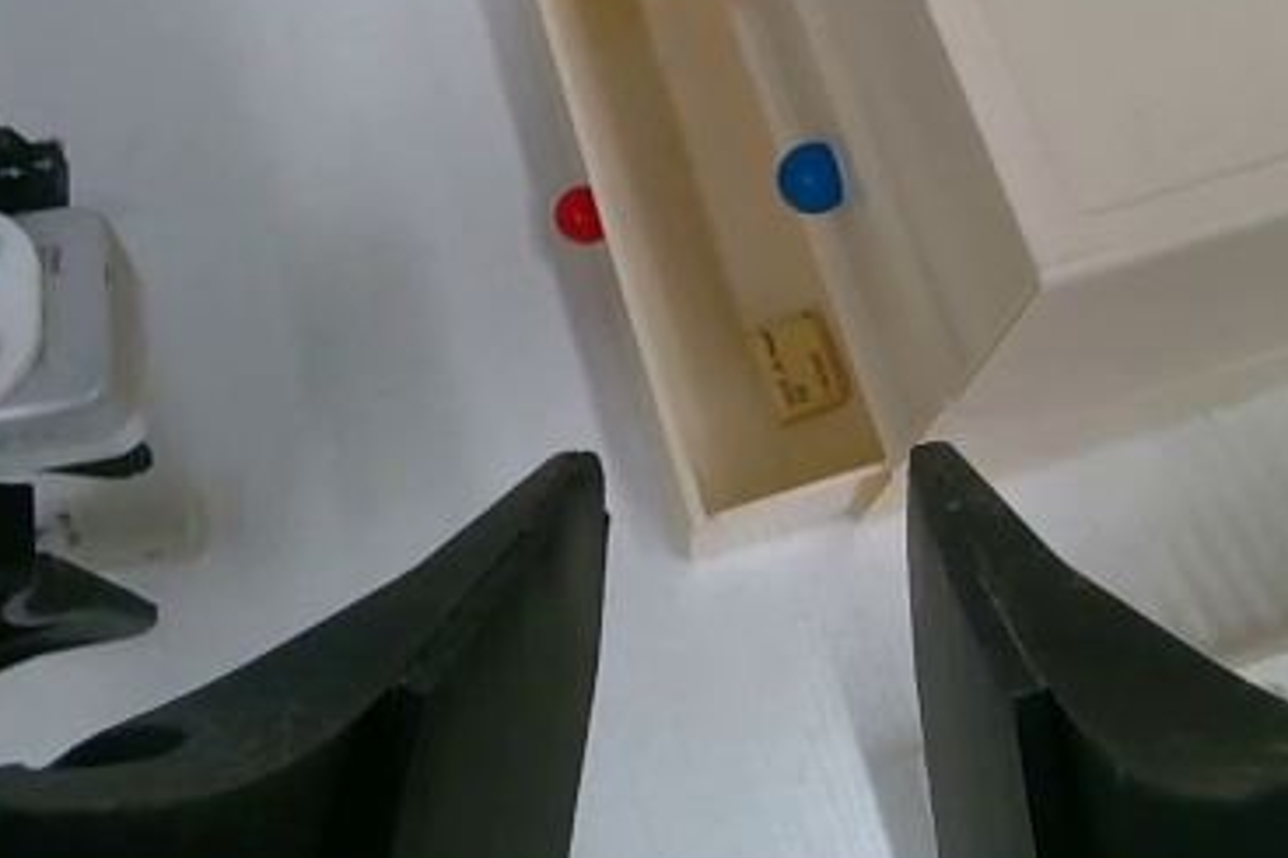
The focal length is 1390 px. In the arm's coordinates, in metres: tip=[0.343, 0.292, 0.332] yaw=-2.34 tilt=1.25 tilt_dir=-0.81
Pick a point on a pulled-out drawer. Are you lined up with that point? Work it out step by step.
Pulled-out drawer: pixel (677, 134)
Where the gripper would land if lowered vertically: (668, 718)
Offset right in the picture: about -0.003 m
Offset up in the picture: about 0.197 m
Picture right, in the arm's axes = (cos(yaw), sin(yaw)) = (cos(-2.34), sin(-2.34)) = (-0.696, -0.718)
Picture up, in the arm's axes = (-sin(yaw), cos(yaw)) = (0.718, -0.696)
Move = offset right * picture right + offset up * picture up = -0.003 * (-0.696, -0.718) + 0.197 * (0.718, -0.696) = (0.144, -0.135) m
New position = tip + move = (0.343, 0.292) + (0.144, -0.135) = (0.487, 0.157) m
Length of the move = sqrt(0.144^2 + (-0.135)^2) = 0.197 m
Lined up (within 0.02 m)? 0.197 >= 0.02, so no
